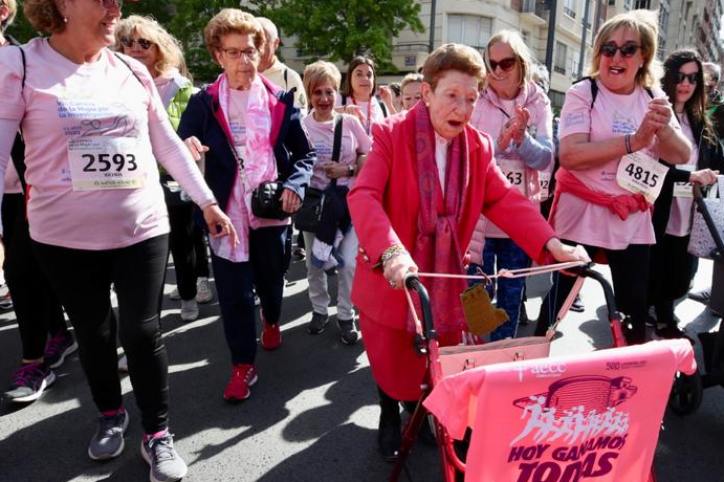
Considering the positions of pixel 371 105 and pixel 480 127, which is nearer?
pixel 480 127

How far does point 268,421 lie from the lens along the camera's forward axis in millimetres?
3176

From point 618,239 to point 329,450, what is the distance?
200 centimetres

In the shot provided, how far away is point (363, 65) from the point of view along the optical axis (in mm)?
5290

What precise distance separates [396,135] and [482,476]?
4.58ft

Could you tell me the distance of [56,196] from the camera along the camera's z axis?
7.70 feet

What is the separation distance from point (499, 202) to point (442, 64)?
64 centimetres

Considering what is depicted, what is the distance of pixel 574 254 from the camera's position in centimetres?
189

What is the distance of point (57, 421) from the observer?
10.5 ft

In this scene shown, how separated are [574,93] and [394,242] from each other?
166 cm

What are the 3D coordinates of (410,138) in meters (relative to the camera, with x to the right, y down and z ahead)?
(0.21, -0.43, 2.27)

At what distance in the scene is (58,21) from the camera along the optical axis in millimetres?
2297

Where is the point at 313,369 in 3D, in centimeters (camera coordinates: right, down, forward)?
(-33, 91, 384)

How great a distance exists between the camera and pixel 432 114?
225 cm

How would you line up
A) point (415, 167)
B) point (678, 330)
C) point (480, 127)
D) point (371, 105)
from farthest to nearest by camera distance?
point (371, 105)
point (678, 330)
point (480, 127)
point (415, 167)

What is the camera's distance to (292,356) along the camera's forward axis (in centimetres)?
404

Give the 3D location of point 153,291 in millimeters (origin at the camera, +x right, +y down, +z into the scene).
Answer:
(-934, 234, 2543)

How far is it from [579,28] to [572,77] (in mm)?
2922

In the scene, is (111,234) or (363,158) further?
(363,158)

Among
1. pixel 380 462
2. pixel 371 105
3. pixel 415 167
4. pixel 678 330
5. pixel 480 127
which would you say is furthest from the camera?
pixel 371 105

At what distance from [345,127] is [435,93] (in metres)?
2.32

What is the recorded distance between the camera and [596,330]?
177 inches
